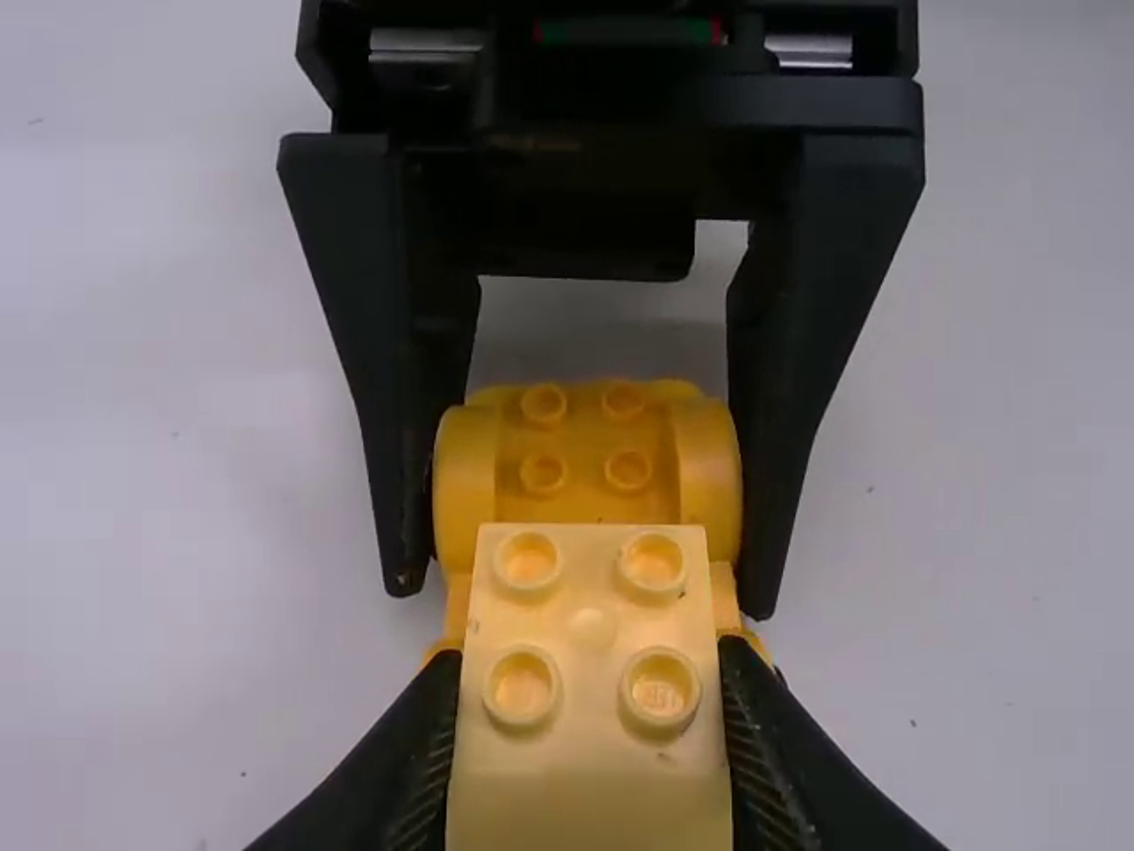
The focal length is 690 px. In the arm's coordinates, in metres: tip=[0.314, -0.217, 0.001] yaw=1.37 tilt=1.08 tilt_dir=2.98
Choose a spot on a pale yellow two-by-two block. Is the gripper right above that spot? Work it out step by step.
Pale yellow two-by-two block: at (589, 780)
Going straight down, the gripper lands at: (585, 683)
Offset right in the picture: about 0.001 m
Offset up in the picture: about -0.014 m
Picture right, in the arm's axes = (cos(yaw), sin(yaw)) = (cos(1.37), sin(1.37)) = (0.199, 0.980)
Picture up, in the arm's axes = (-sin(yaw), cos(yaw)) = (-0.980, 0.199)
Move = offset right * picture right + offset up * picture up = 0.001 * (0.199, 0.980) + (-0.014) * (-0.980, 0.199) = (0.014, -0.002) m
New position = tip + move = (0.314, -0.217) + (0.014, -0.002) = (0.328, -0.219) m
Length of the move = sqrt(0.014^2 + (-0.002)^2) = 0.014 m
Lined up (within 0.02 m)? 0.014 < 0.02, so yes
